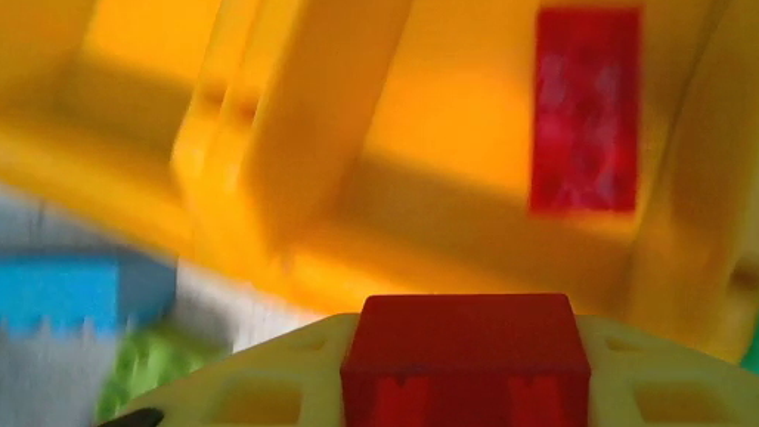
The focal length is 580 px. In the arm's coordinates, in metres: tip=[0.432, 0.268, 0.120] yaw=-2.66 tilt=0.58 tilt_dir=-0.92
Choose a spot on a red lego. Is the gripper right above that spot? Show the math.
Red lego: at (465, 371)
Going straight down, the gripper lands at: (468, 346)
Error right in the picture ~ 0.003 m
Error up in the picture ~ 0.004 m
Picture right, in the arm's axes = (cos(yaw), sin(yaw)) = (cos(-2.66), sin(-2.66)) = (-0.886, -0.463)
Picture up, in the arm's axes = (-sin(yaw), cos(yaw)) = (0.463, -0.886)
Move = error right * picture right + error up * picture up = 0.003 * (-0.886, -0.463) + 0.004 * (0.463, -0.886) = (-0.001, -0.005) m
Target = tip + move = (0.432, 0.268) + (-0.001, -0.005) = (0.431, 0.263) m
Length of the move = sqrt((-0.001)**2 + (-0.005)**2) = 0.005 m
Lined up (within 0.02 m)? 0.005 < 0.02, so yes
